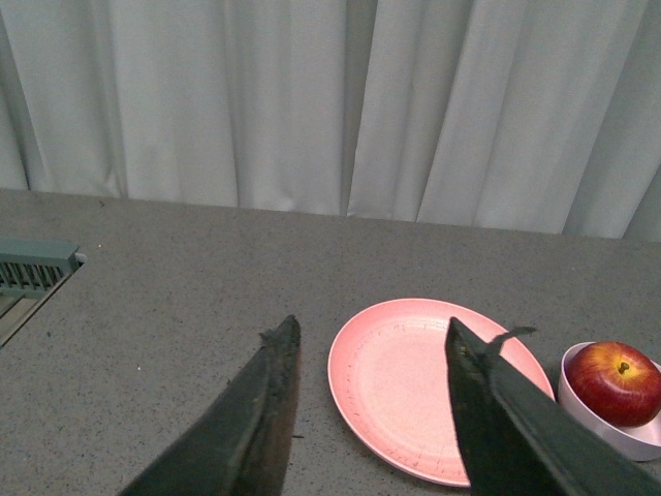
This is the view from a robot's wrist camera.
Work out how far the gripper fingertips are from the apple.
39.0cm
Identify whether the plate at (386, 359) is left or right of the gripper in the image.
Right
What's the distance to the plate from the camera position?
45.7cm
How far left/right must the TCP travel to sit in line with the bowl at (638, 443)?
Right: 26.5cm
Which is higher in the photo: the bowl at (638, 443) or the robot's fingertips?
The robot's fingertips
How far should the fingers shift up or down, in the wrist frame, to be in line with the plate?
Down: 26.3cm
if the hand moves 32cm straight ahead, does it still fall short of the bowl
No
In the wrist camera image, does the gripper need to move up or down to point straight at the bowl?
Down
